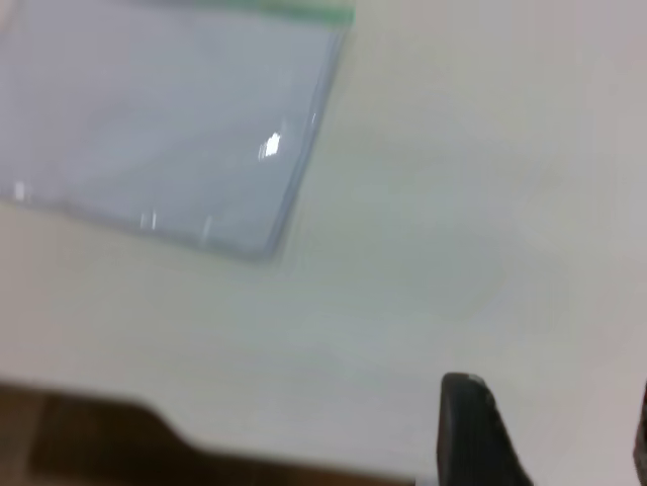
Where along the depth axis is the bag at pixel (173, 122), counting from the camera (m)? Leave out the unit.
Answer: 0.538
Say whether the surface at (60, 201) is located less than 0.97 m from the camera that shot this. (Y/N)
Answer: Y
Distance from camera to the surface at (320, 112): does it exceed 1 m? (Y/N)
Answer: N
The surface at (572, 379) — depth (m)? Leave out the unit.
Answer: 0.454
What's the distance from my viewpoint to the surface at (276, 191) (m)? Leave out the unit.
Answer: 0.513
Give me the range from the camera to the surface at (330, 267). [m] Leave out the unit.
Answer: 0.489
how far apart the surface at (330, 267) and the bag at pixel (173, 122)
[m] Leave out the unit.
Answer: 0.191
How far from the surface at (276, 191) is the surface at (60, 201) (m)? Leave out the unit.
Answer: 0.179
